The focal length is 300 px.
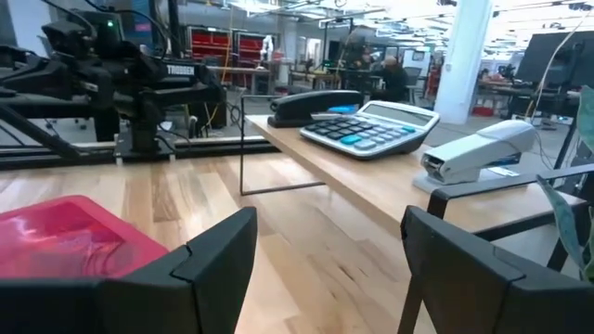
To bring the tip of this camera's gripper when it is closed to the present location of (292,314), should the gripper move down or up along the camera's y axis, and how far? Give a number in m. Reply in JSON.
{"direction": "down", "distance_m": 0.131}

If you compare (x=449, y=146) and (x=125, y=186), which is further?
(x=125, y=186)

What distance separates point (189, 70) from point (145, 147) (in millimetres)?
205

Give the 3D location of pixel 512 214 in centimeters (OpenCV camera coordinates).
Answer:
(14.3, 3.1, 19.9)

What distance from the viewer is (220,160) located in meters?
0.723

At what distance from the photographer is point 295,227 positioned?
18.26 inches

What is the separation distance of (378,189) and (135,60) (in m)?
0.565

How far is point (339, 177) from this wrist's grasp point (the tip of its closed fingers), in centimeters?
17.2

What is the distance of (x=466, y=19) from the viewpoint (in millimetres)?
3123

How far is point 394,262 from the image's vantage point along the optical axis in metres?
0.395

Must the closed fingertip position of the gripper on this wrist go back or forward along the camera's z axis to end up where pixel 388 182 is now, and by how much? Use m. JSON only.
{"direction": "forward", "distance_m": 0.159}

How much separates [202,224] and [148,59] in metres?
0.369

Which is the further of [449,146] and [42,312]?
[449,146]

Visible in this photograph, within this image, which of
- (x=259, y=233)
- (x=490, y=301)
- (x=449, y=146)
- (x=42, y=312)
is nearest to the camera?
(x=42, y=312)

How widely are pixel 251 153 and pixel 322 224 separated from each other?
367 mm

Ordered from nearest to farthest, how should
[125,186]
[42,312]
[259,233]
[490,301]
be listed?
[42,312], [490,301], [259,233], [125,186]

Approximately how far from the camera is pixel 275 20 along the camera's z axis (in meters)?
3.683

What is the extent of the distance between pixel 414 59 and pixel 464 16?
2.352 ft

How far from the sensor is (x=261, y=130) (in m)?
0.432

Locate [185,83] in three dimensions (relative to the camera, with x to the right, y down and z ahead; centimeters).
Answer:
(-26.2, -19.7, 69.3)

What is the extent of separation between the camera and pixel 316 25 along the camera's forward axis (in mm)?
3778

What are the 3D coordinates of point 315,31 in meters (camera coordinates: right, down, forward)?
(0.207, -1.731, 3.795)

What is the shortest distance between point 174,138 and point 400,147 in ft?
1.982

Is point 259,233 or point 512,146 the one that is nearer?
point 512,146

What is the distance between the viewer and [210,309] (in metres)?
0.068

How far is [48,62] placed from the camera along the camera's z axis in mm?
478

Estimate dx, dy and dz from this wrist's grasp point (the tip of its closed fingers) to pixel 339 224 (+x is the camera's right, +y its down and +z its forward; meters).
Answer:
(0.054, 0.071, 0.369)
